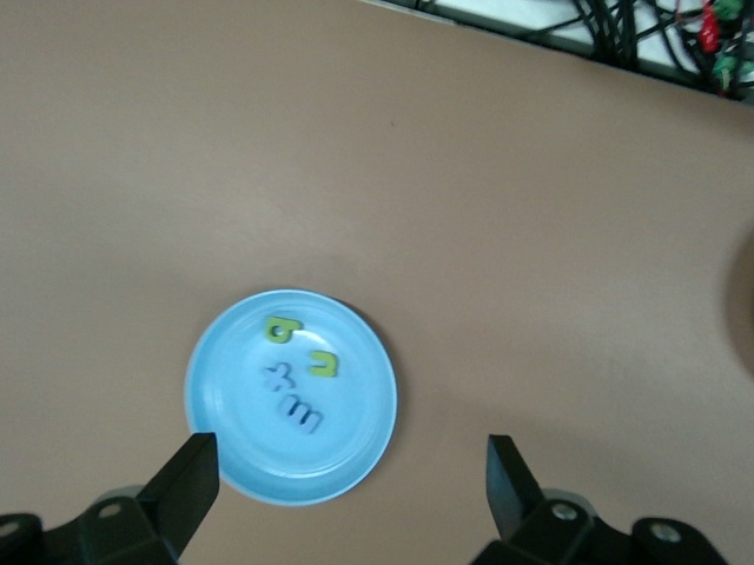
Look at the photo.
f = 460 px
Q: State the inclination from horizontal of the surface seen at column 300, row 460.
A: 12°
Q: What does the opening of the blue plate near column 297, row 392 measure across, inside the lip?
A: 19.0cm
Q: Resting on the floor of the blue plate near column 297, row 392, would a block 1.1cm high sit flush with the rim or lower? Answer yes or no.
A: yes
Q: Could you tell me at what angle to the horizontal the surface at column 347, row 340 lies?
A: 17°
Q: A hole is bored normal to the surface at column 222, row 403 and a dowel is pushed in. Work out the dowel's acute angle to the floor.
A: 71°
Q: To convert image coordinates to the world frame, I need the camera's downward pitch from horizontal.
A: 84°
